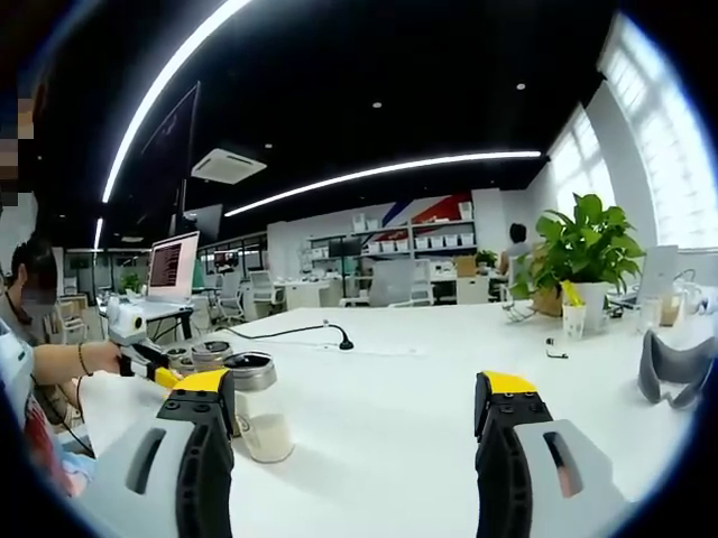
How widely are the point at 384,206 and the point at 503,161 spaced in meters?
2.91

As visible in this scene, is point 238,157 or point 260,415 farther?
point 238,157

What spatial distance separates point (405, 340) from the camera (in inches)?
24.32

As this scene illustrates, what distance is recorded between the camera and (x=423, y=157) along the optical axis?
3456 mm

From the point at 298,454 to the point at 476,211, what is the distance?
5.37m

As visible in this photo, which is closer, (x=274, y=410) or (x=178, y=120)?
(x=274, y=410)

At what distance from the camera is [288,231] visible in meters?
5.43

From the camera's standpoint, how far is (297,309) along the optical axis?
1.26 m

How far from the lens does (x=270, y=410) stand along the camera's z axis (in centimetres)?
19.1

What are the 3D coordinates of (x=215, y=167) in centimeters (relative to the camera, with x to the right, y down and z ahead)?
(-197.2, -141.3, 267.7)

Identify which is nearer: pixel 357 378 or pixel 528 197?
pixel 357 378

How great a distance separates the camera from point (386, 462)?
7.26 inches

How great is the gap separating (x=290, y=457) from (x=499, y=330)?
616 mm

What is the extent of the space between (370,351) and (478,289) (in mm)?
2429

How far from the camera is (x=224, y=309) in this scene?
293.8cm

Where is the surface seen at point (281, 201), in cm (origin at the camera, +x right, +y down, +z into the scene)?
(-164.6, -146.0, 482.5)

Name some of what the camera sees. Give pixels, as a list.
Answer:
- potted plant (583,252)

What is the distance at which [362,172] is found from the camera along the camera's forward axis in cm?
359.9
